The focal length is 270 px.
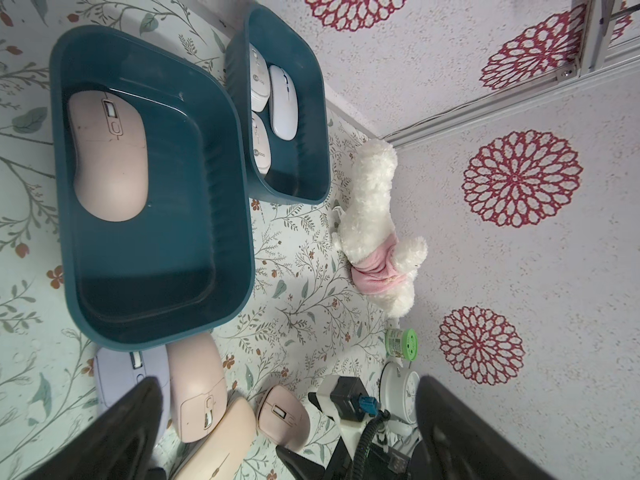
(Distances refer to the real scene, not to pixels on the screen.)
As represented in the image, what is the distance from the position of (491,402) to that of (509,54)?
2.276ft

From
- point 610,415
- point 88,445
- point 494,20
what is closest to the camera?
point 88,445

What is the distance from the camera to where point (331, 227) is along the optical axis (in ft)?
1.709

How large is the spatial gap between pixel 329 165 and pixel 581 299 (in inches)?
22.09

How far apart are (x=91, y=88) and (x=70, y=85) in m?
0.025

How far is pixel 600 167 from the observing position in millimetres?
581

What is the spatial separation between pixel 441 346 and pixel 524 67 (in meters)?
0.616

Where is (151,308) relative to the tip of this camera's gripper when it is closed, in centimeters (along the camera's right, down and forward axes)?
(-16.5, 1.7, 16.7)

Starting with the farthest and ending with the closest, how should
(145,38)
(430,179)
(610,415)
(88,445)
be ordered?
(430,179), (610,415), (145,38), (88,445)

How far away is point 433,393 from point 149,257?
27.9cm

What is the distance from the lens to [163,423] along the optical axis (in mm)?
239

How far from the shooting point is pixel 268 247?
0.390 metres

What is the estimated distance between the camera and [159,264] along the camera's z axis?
0.893ft

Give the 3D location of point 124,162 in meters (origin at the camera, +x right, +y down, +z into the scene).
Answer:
(-0.174, -0.065, 0.222)

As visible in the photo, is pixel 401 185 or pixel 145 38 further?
pixel 401 185

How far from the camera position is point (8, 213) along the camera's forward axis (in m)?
0.186

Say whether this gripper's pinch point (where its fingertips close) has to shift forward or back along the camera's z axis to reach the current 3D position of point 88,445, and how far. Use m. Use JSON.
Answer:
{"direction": "back", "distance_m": 0.036}

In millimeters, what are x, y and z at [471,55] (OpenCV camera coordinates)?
(291, -335, 550)

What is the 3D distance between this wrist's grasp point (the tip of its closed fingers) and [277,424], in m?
0.309

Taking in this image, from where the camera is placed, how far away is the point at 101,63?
0.215 metres

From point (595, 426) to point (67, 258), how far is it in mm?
854

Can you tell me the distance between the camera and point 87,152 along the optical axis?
0.201 m

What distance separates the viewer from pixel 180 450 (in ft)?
0.886

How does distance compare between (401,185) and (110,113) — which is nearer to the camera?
(110,113)

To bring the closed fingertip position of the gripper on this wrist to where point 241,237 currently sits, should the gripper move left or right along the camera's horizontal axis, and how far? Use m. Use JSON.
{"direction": "left", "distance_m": 0.083}

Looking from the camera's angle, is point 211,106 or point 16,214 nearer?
point 16,214

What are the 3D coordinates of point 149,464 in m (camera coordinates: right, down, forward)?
(-0.165, 0.204, 0.245)
